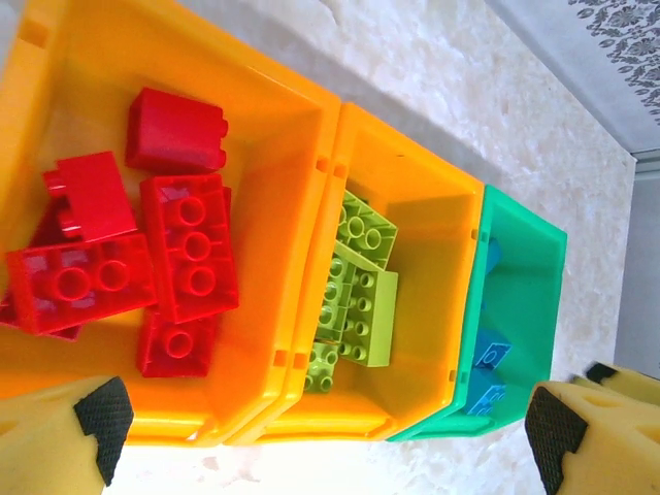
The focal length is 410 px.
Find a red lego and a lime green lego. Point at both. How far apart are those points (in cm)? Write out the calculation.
Red lego: at (184, 208), depth: about 18.2 cm
Lime green lego: at (365, 345), depth: about 26.6 cm
Difference in the image plane: about 12.1 cm
Depth difference = 26.6 - 18.2 = 8.4 cm
Total distance = sqrt(difference in the image plane^2 + depth difference^2) = sqrt(12.1^2 + 8.4^2) = 14.7 cm
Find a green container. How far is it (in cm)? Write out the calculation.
Location: (519, 293)
Opposite edges: (458, 435), (541, 218)
Span in the image = sqrt((541 - 458)^2 + (435 - 218)^2) = 232 px
True span: about 18.4 cm
Depth = focal length * true span / span in the image = 410 * 18.4 / 232 = 32.5 cm
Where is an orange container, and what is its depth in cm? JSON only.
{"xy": [84, 56], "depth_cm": 17.3}
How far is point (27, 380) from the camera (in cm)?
18.0
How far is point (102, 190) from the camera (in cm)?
15.2
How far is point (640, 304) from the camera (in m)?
0.64
